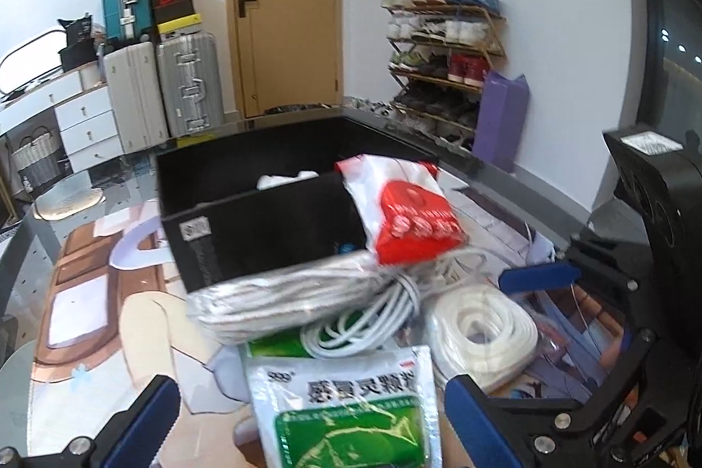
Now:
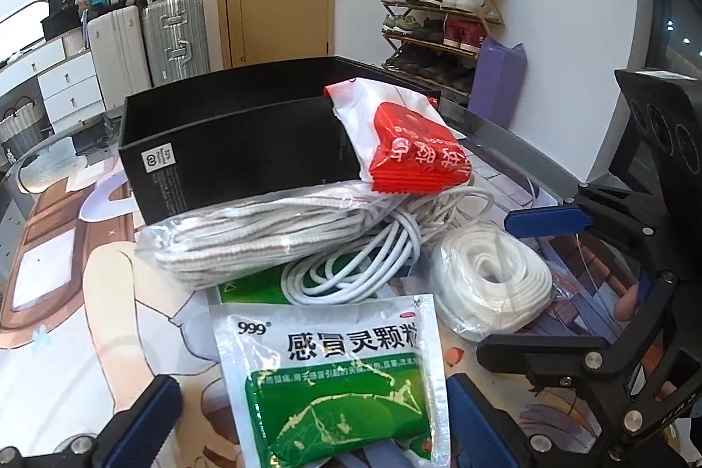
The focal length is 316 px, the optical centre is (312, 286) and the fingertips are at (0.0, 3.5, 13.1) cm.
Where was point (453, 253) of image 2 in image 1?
[443, 320]
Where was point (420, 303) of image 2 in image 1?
[418, 353]
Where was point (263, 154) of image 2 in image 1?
[284, 225]
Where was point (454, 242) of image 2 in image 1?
[447, 305]
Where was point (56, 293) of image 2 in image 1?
[93, 335]
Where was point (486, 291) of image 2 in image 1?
[472, 353]
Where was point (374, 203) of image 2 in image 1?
[379, 271]
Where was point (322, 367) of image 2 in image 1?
[336, 408]
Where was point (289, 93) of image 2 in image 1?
[304, 157]
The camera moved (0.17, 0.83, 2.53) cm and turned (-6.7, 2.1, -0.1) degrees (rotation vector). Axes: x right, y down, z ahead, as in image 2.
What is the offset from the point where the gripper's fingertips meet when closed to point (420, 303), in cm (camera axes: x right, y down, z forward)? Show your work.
In image 1: (418, 353)
Lens distortion: too large to triangulate
Depth ~ 12.1 cm
Right of the camera ~ 4.3 cm
Down from the camera ~ 0.7 cm
Offset = (right, down, depth) - fingertips = (4.3, 0.7, 12.1) - (0.0, 3.5, 13.1) = (4.3, -2.8, -1.0) cm
Between the fingers? no
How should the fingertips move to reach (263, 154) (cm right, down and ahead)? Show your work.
In image 1: (284, 225)
Lens distortion: too large to triangulate
Depth ~ 13.2 cm
Right of the camera ~ -2.2 cm
Down from the camera ~ -5.9 cm
Offset = (right, down, depth) - fingertips = (-2.2, -5.9, 13.2) - (0.0, 3.5, 13.1) = (-2.2, -9.4, 0.1) cm
Between the fingers? no
